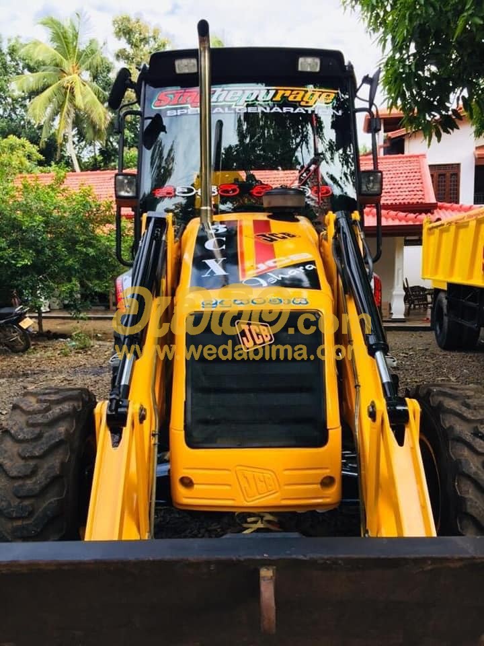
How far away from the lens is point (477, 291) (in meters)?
9.43

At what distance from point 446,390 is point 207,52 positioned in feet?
6.25

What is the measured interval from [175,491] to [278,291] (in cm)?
109

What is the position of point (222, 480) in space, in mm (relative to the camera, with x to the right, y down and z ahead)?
(-89, 725, 2725)

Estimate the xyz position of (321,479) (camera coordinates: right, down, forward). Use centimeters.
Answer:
(37, 73, 275)

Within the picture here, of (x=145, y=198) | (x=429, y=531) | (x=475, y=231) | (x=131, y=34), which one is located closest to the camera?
(x=429, y=531)

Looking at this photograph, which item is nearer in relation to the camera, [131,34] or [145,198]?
[145,198]

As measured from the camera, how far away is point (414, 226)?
14.7 meters

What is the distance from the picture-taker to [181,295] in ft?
9.93

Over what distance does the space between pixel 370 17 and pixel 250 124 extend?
219cm

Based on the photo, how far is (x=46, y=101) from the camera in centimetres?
2409

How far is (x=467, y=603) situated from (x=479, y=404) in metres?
1.29

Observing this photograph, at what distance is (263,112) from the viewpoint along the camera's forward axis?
433 cm

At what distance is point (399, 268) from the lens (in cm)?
1573

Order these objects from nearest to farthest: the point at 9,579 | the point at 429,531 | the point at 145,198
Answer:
1. the point at 9,579
2. the point at 429,531
3. the point at 145,198

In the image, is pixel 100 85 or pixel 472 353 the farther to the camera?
pixel 100 85

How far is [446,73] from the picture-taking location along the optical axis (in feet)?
16.9

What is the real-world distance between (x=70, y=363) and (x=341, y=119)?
22.0 feet

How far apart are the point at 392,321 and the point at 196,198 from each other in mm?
11743

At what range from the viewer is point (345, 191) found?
429cm

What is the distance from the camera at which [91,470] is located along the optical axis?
2.89m

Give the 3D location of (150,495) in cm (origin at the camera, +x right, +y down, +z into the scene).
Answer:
(-41, 78, 267)

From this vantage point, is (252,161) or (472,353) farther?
(472,353)
